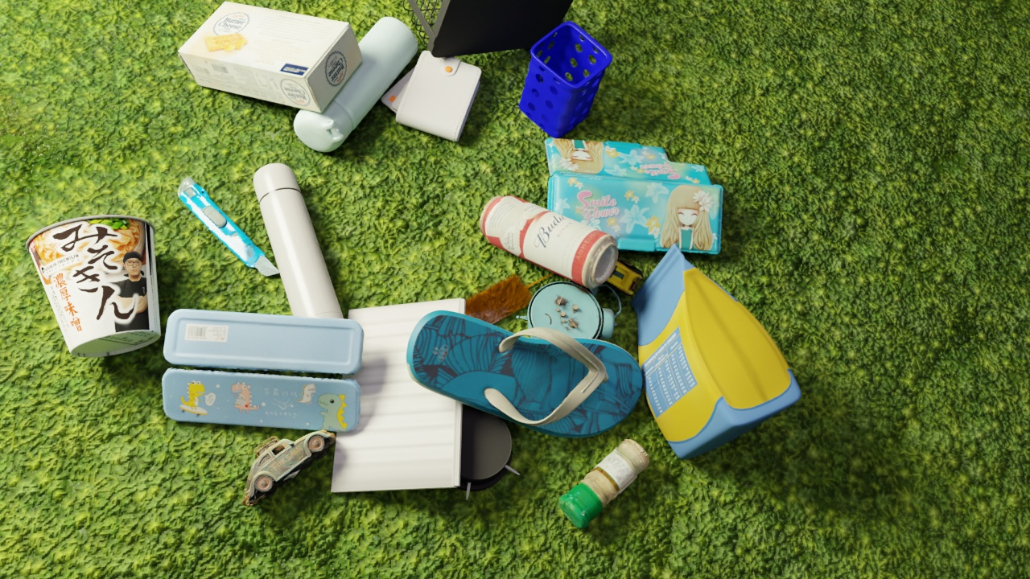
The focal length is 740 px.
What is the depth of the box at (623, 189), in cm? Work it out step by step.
Opposite edges: (548, 191), (722, 202)
Real size ≈ 22.9 cm
Size in the image = sqrt((722 - 548)^2 + (202 - 191)^2) = 174 px
Depth = focal length * real size / size in the image = 740 * 22.9 / 174 = 97.4 cm
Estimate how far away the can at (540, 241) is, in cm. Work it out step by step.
Opposite edges: (482, 212), (615, 268)
Real size ≈ 17.3 cm
Size in the image = sqrt((615 - 482)^2 + (268 - 212)^2) = 144 px
Depth = focal length * real size / size in the image = 740 * 17.3 / 144 = 88.9 cm
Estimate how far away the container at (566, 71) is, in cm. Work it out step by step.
Opposite edges: (582, 28), (538, 126)
Real size ≈ 14.3 cm
Size in the image = sqrt((582 - 538)^2 + (126 - 28)^2) = 107 px
Depth = focal length * real size / size in the image = 740 * 14.3 / 107 = 98.9 cm
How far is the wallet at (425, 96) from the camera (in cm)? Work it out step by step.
Opposite edges: (383, 95), (464, 125)
Real size ≈ 11.7 cm
Size in the image = sqrt((464 - 383)^2 + (125 - 95)^2) = 86 px
Depth = focal length * real size / size in the image = 740 * 11.7 / 86 = 100.7 cm
